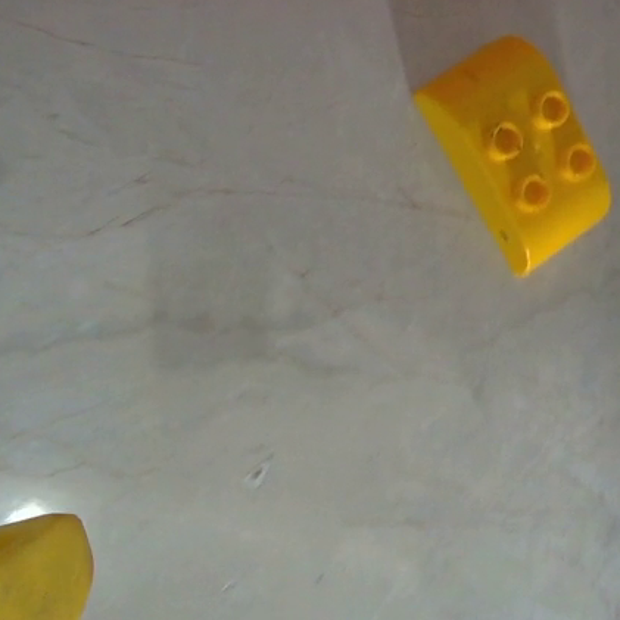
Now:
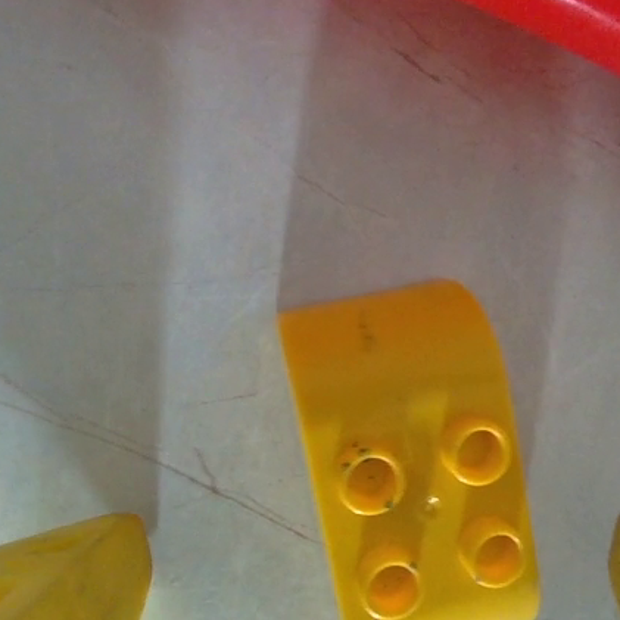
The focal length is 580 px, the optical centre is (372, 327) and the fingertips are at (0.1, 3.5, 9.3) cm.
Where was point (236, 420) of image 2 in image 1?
[412, 163]
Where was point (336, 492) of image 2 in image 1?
[489, 156]
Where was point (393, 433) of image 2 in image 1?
[507, 115]
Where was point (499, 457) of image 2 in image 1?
[563, 108]
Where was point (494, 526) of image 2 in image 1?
[572, 146]
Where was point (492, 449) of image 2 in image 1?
[559, 105]
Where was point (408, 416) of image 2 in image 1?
[510, 106]
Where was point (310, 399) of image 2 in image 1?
[458, 115]
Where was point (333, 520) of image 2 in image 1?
[492, 170]
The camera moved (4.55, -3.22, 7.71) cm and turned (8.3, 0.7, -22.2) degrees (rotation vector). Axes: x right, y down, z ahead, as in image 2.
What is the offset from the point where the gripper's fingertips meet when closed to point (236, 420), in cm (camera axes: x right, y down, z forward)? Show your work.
In image 1: (412, 163)
Lens distortion: small
With the camera's turn undone = (412, 163) rotated by (-8.3, -0.7, 22.2) degrees = (446, 274)
Disparity in x = 446 − 236 = 210 px
Pixels from centre = 446 − 372 = 74 px
Depth = (focal length × move right − pixels from centre × move ahead) / disparity = (580 × 4.55 − 74 × 7.71) / 210 = (2639 − 570.54) / 210 = 2068.46 / 210 = 9.8 cm
Right of the camera = (x − centre x) × depth / focal length = (236 − 372) × 9.8 / 580 = -2.3 cm
Down from the camera = (y − centre y) × depth / focal length = (420 − 327) × 9.8 / 580 = 1.6 cm
Offset = (right, down, depth) − fingertips = (-2.3, 1.6, 9.8) − (0.1, 3.5, 9.3) = (-2.4, -1.9, 0.5) cm
Would closing now pinch that exact spot? maybe
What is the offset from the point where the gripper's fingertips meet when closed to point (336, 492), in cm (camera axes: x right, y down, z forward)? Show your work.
In image 1: (489, 156)
Lens distortion: small
With the camera's turn undone = (489, 156) rotated by (-8.3, -0.7, 22.2) degrees = (517, 296)
Disparity in y = 296 − 492 = -196 px
Pixels from centre = 296 − 327 = -31 px
Depth = (focal length × move down − pixels from centre × move ahead) / disparity = (580 × (-3.22) − (-31) × 7.71) / (-196) = (-1867.6 − (-239.01)) / (-196) = -1628.59 / (-196) = 8.3 cm
Right of the camera = (x − centre x) × depth / focal length = (336 − 372) × 8.3 / 580 = -0.5 cm
Down from the camera = (y − centre y) × depth / focal length = (492 − 327) × 8.3 / 580 = 2.4 cm
Offset = (right, down, depth) − fingertips = (-0.5, 2.4, 8.3) − (0.1, 3.5, 9.3) = (-0.6, -1.1, -1.0) cm
Would closing now pinch that exact spot? maybe
